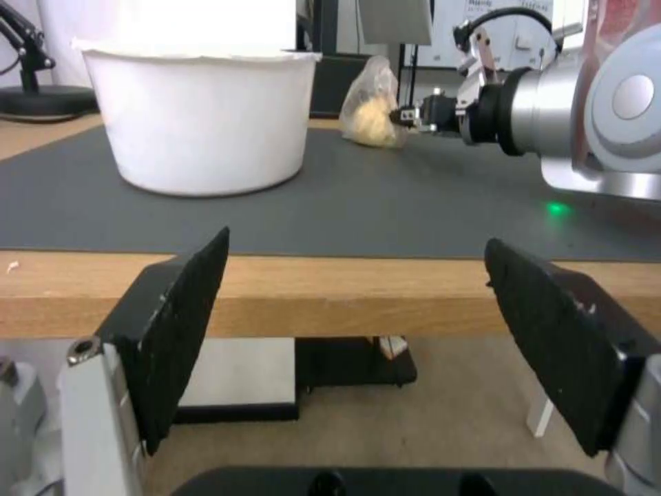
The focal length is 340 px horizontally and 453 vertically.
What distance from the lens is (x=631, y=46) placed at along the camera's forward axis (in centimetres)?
24.0

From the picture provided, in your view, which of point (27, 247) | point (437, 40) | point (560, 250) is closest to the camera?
point (27, 247)

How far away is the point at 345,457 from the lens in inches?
40.15

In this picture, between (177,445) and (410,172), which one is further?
(177,445)

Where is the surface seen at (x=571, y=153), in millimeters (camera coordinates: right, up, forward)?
(215, 61, 291)

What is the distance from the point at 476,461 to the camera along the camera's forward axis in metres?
1.029

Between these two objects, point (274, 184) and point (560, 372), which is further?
point (274, 184)

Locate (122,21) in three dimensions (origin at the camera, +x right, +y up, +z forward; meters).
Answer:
(-0.452, 0.371, 0.733)

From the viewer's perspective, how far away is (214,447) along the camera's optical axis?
1020mm

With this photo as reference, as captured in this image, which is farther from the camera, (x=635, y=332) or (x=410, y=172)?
(x=410, y=172)

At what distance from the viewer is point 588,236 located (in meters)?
0.290

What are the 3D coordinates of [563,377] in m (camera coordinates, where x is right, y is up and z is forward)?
(0.062, -0.026, 0.087)

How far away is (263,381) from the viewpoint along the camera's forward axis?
3.555ft

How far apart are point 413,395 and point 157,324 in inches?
49.18

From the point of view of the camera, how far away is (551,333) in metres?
0.091

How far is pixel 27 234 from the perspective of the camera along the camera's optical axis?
0.794ft

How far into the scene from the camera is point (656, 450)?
67 mm

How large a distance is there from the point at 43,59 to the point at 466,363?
1.447 metres

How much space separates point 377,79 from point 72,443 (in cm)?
47.6

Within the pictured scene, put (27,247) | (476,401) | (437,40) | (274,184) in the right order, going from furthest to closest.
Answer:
(437,40)
(476,401)
(274,184)
(27,247)

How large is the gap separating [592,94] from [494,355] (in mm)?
1314

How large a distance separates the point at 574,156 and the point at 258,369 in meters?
0.963

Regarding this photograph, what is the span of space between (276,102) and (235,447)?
37.20 inches
